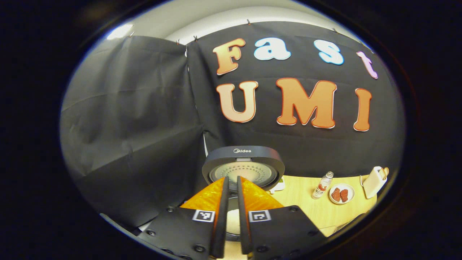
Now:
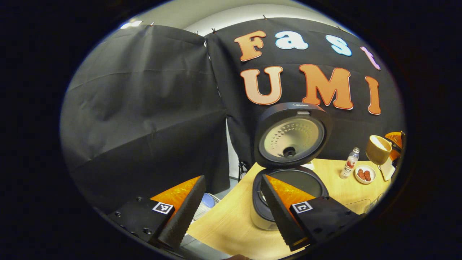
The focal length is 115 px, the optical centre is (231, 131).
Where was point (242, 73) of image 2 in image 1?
[217, 88]
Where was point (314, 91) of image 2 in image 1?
[290, 109]
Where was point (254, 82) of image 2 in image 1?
[229, 98]
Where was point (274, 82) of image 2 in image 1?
[248, 98]
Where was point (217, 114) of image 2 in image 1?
[194, 130]
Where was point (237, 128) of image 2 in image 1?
[215, 142]
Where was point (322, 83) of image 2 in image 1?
[300, 100]
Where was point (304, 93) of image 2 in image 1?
[279, 112]
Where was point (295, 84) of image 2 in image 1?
[270, 101]
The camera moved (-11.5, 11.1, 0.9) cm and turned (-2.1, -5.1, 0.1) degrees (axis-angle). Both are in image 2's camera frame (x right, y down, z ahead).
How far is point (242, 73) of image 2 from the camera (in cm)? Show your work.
In image 1: (217, 88)
Lens distortion: too large to triangulate
Depth ≈ 80.5 cm
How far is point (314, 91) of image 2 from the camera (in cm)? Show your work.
In image 1: (290, 109)
Lens distortion: too large to triangulate
Depth ≈ 51.6 cm
